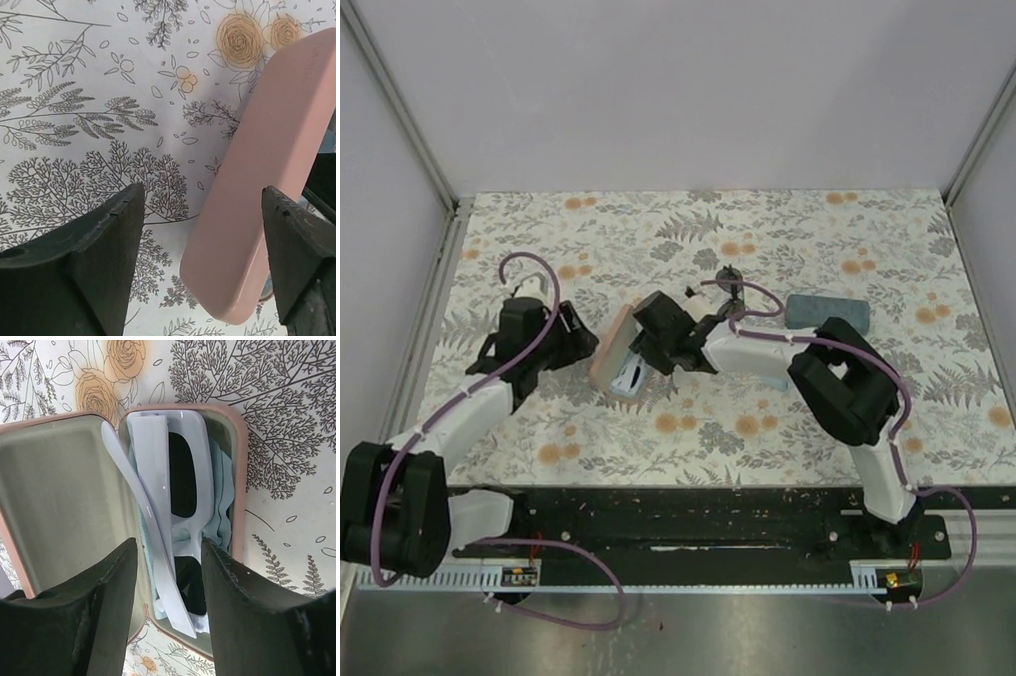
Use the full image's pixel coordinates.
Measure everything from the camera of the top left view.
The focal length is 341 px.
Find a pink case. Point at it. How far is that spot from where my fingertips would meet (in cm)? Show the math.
Where the fingertips would meet: pixel (201, 193), depth ≈ 14.9 cm
Pink case: pixel (274, 172), depth ≈ 16.7 cm
Forward = object depth - fingertip depth = 16.7 - 14.9 = 1.8 cm
Right of the fingertips ≈ 3.6 cm
Down from the fingertips ≈ -0.8 cm
Total distance = sqrt(forward^2 + right^2 + down^2) = sqrt(1.8^2 + 3.6^2 + (-0.8)^2) = 4.1 cm
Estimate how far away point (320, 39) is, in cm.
18.2
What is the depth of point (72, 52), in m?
0.195
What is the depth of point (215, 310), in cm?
15.9
